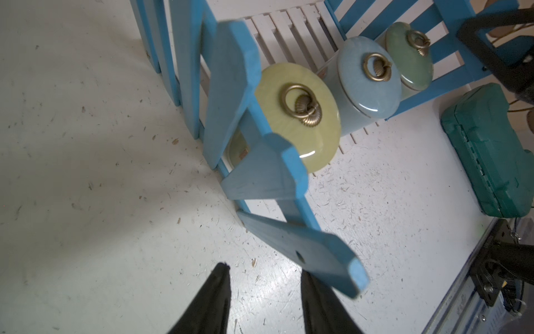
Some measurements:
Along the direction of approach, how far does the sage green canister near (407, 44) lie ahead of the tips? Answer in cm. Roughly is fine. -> approximately 17cm
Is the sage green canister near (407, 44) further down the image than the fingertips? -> no
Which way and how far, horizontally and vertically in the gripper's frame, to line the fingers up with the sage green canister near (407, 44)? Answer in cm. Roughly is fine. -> right: 15cm / up: 11cm
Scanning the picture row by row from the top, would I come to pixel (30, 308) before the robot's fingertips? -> no
